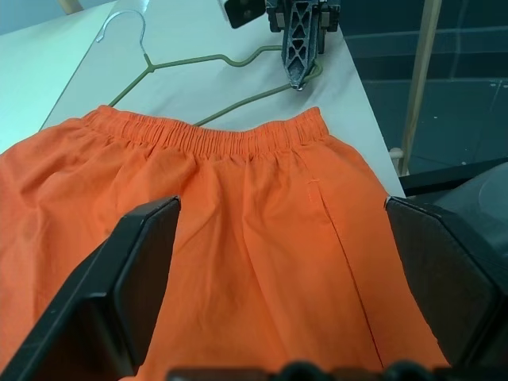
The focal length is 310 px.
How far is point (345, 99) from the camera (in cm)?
29.1
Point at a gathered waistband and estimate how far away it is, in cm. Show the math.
Position in the image: (305, 128)
Endpoints: (93, 130), (328, 131)
Apparent span = √((328 - 93)² + (131 - 130)²) = 235 px
Physical span ≈ 20.5 cm
Distance from the camera = focal length · physical span / apparent span = 310 · 20.5 / 235 = 27.0 cm
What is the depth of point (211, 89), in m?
0.351
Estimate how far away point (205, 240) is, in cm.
20.5
